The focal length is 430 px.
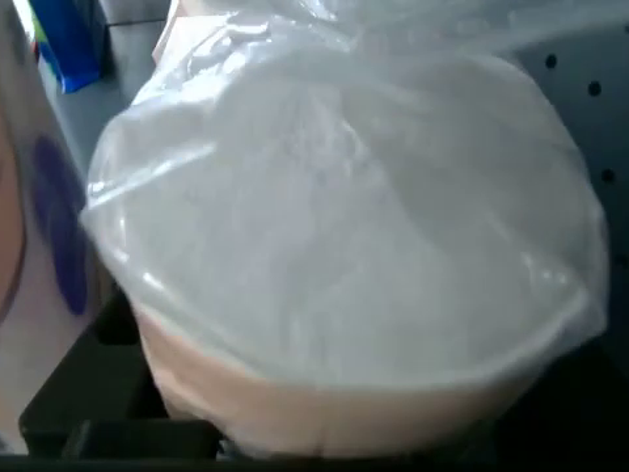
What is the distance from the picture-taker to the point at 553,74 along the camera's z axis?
21.4 cm

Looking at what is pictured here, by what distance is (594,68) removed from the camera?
0.198 metres

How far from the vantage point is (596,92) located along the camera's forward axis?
0.201 metres

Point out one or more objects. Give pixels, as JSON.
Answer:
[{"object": "pink pack", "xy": [353, 224]}]

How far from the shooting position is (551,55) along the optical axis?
0.706 ft

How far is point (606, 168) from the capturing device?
20.0cm
